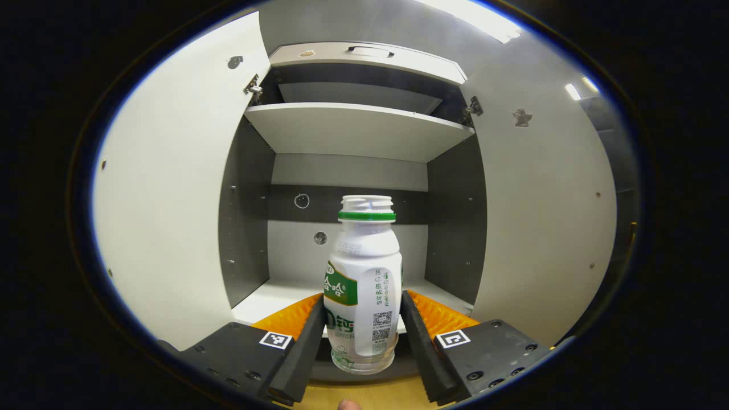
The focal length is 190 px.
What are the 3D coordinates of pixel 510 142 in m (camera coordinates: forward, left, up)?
(0.214, -0.248, 0.126)

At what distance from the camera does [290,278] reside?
1.577 ft

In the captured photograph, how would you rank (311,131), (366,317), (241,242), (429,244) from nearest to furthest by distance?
(366,317), (241,242), (311,131), (429,244)

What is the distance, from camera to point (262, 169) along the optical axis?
16.75 inches

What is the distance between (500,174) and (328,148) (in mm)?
440

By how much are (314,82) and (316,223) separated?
45.0 centimetres

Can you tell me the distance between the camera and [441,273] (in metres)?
0.45

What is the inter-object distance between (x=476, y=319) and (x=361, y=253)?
343 millimetres

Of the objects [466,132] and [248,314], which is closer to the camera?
[248,314]

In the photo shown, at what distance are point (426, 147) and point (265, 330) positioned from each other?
522 mm

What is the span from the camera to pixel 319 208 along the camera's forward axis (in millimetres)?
510

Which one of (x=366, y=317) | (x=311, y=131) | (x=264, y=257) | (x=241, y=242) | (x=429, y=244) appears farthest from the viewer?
(x=429, y=244)

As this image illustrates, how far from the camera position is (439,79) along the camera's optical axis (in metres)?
0.32

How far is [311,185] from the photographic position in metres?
0.51

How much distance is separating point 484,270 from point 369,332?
11.17 inches

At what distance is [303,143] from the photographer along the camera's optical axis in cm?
44.7

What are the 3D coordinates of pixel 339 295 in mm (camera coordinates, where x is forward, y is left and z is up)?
(102, 15, -63)

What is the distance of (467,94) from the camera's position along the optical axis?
30.2 centimetres

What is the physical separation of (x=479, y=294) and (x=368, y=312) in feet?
0.97

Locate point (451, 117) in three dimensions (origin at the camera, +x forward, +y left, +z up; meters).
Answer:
(0.395, -0.239, 0.279)

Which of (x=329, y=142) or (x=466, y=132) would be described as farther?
(x=329, y=142)

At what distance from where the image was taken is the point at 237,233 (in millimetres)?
306
